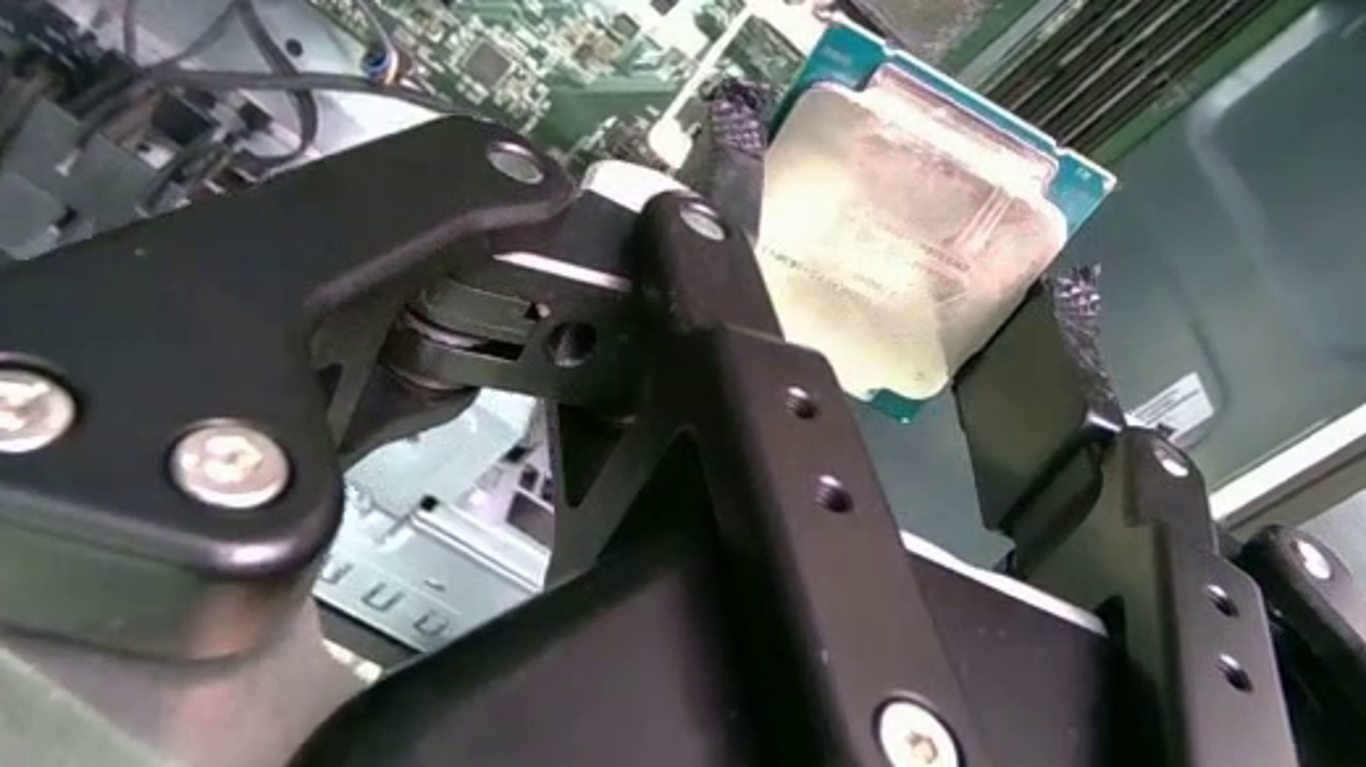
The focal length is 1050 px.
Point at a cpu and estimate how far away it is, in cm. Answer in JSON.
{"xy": [925, 277], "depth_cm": 14.4}
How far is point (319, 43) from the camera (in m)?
0.33
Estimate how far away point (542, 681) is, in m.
0.06
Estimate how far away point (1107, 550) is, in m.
0.11
